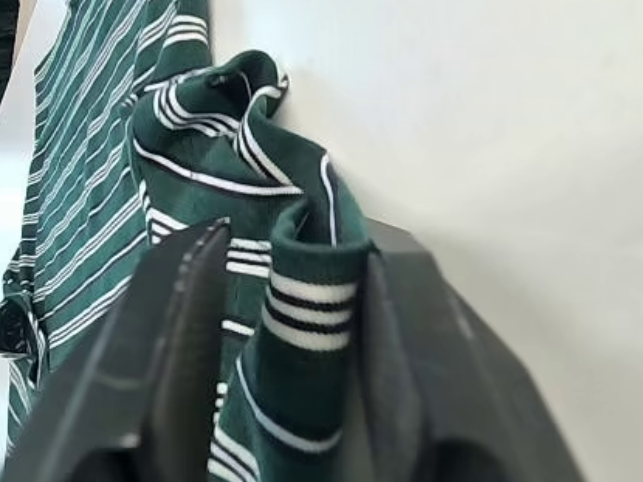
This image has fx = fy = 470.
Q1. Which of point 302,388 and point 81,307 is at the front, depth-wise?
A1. Point 302,388.

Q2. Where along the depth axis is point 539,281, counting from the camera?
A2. About 8.7 centimetres.

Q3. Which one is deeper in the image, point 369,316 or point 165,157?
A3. Point 165,157.

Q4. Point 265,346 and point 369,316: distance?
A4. About 2.3 centimetres.

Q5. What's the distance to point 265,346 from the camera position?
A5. About 9.1 centimetres.

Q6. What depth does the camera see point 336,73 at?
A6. About 12.7 centimetres.

